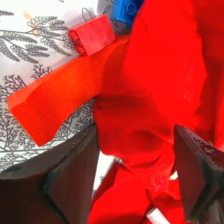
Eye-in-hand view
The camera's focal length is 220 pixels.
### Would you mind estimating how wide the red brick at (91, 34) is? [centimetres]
2.2

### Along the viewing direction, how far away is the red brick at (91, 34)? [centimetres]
11.9

